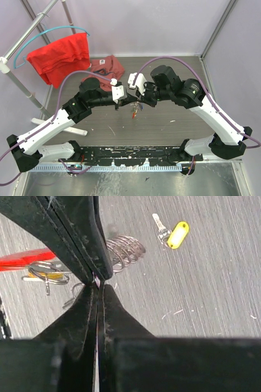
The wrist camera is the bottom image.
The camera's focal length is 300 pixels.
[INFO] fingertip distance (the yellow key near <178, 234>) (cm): 36.3
